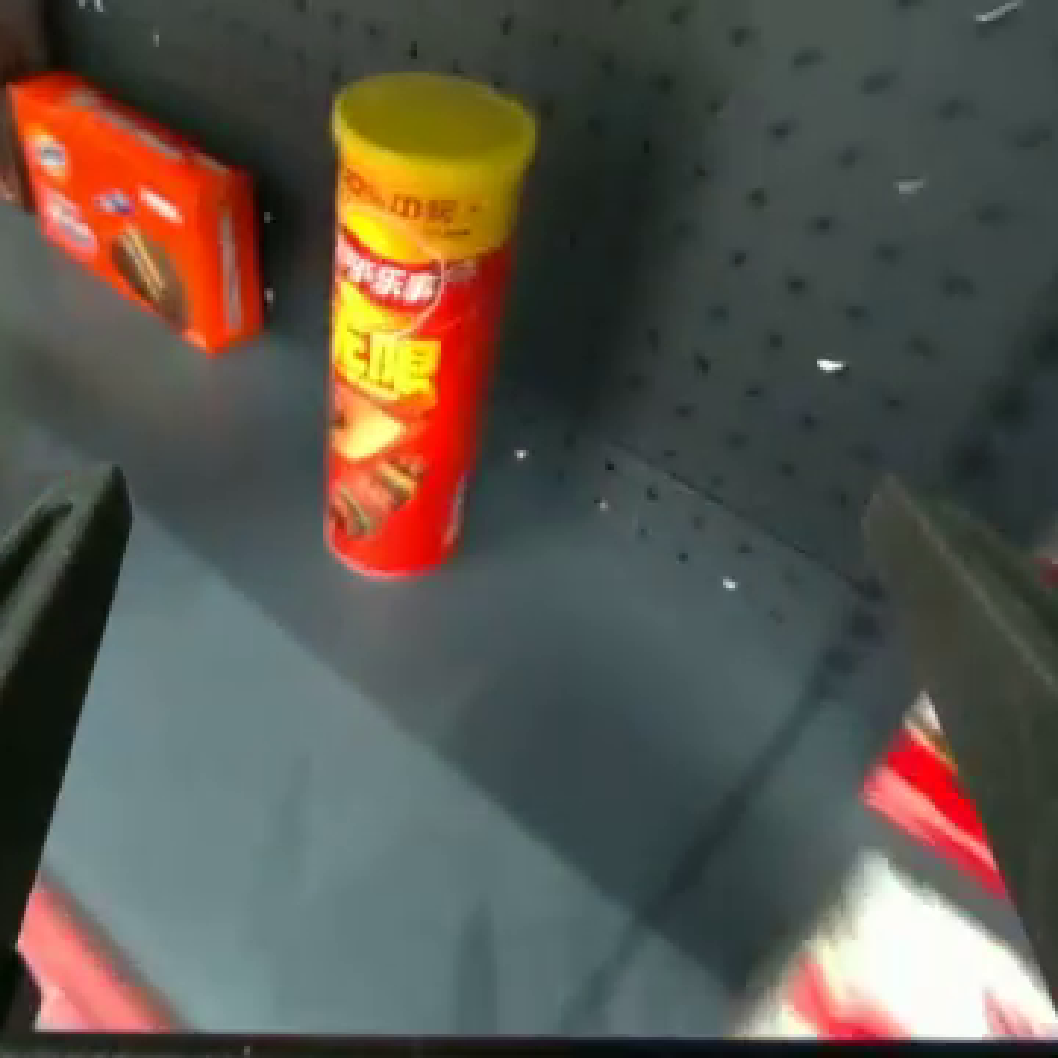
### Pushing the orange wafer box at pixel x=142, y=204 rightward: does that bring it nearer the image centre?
yes

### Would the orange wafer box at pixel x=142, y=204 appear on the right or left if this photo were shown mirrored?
right

